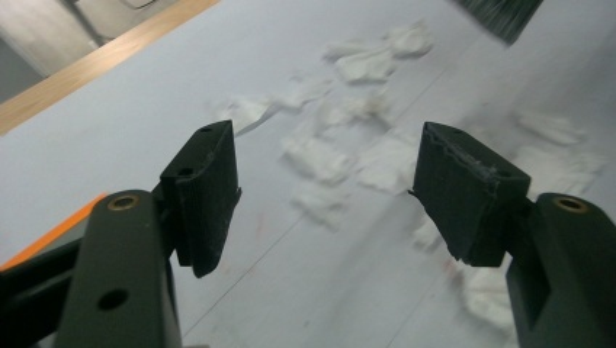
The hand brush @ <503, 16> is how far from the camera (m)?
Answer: 0.190 meters.
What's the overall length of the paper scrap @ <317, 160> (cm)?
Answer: 6.2 centimeters.
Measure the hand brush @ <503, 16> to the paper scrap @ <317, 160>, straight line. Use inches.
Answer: 5.9 inches.
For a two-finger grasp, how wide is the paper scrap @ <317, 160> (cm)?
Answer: 3.1 centimeters.
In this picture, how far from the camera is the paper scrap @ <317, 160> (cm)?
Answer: 24.3 centimeters.
